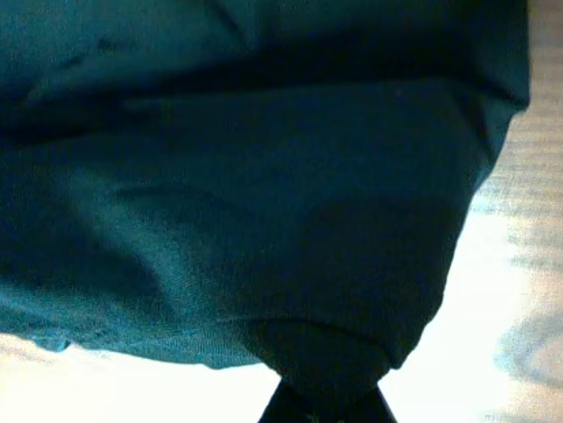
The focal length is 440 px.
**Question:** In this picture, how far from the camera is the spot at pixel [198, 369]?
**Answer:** ~0.234 meters

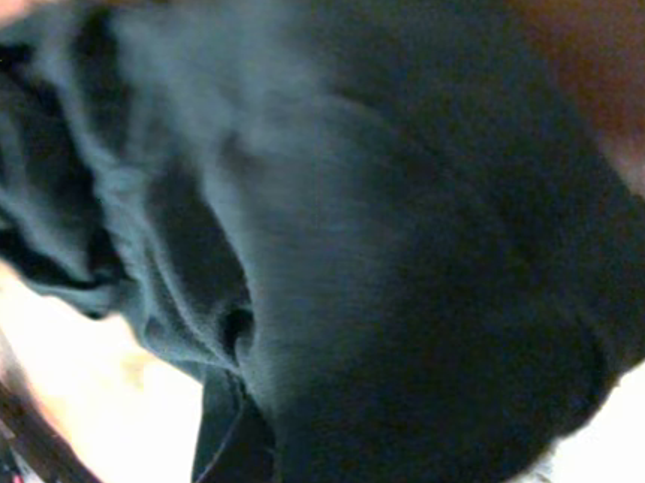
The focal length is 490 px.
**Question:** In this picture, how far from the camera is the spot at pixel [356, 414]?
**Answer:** ~0.086 meters

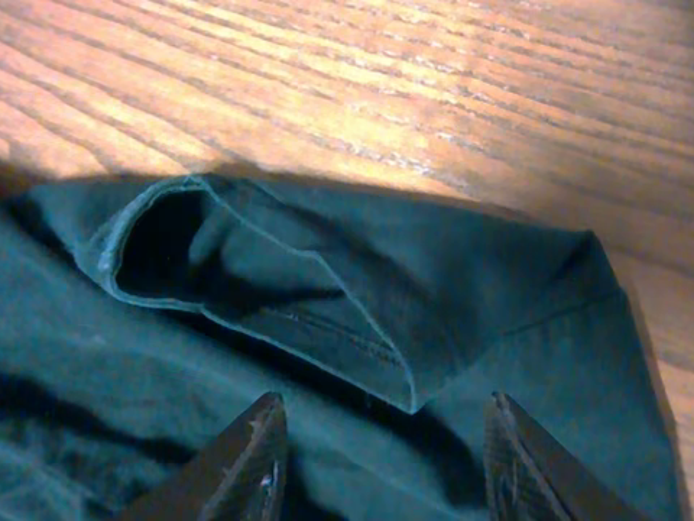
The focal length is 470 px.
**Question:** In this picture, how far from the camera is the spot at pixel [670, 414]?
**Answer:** ~0.145 meters

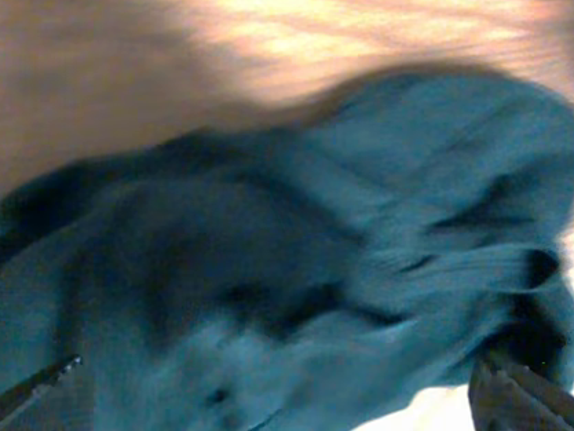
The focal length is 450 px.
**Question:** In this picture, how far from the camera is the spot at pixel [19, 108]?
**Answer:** ~0.168 meters

